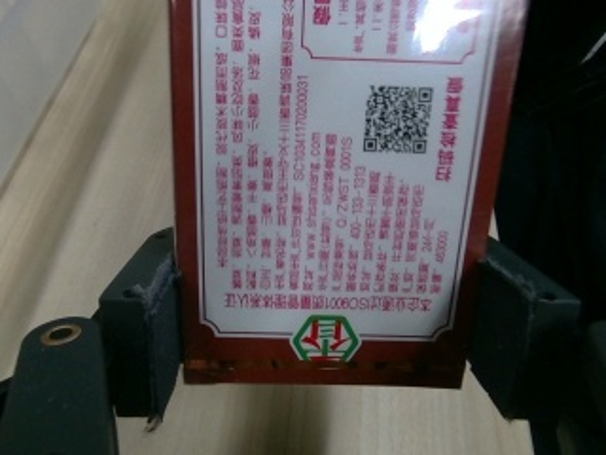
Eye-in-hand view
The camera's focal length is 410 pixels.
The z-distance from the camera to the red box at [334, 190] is 0.073 m.
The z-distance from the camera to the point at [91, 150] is 0.178 m.
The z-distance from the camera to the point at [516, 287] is 0.069 m.
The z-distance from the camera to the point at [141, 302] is 0.061 m.
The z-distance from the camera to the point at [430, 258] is 0.076 m.
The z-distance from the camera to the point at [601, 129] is 0.303 m.
